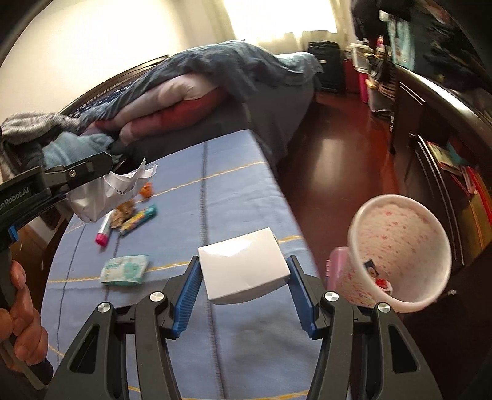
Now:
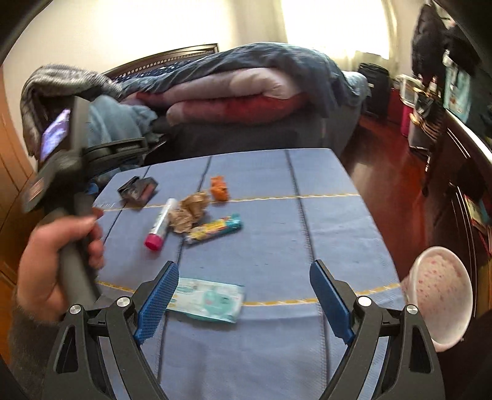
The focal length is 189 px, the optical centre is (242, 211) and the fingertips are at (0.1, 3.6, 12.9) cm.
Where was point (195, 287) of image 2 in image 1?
[121, 262]
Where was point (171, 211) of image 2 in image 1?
[111, 214]
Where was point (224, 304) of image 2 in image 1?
[134, 270]
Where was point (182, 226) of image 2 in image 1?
[115, 222]
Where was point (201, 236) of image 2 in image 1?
[129, 226]
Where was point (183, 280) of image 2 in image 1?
[114, 259]
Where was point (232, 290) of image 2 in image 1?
[140, 259]
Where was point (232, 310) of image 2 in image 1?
[138, 273]
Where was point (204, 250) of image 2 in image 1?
[131, 236]
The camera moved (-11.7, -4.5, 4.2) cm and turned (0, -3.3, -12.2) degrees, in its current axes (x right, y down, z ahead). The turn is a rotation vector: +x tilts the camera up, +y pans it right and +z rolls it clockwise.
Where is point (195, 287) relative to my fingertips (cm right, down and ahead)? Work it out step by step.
Match in image 1: (121, 262)
Lens distortion: too large to triangulate
Estimated depth ≈ 18.1 cm
Right of the camera ≈ -4.9 cm
Down from the camera ≈ 7.8 cm
From the fingertips = (right, down, depth) - fingertips = (-4.9, 7.8, 18.1) - (0.1, 3.6, 12.9) = (-5.0, 4.2, 5.2) cm
Between the fingers? no
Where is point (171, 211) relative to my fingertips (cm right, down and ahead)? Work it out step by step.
Match in image 1: (111, 214)
Lens distortion: too large to triangulate
Estimated depth ≈ 25.9 cm
Right of the camera ≈ -10.4 cm
Down from the camera ≈ -0.1 cm
From the fingertips = (right, down, depth) - fingertips = (-10.4, -0.1, 25.9) - (0.1, 3.6, 12.9) = (-10.5, -3.7, 13.0) cm
Between the fingers? no
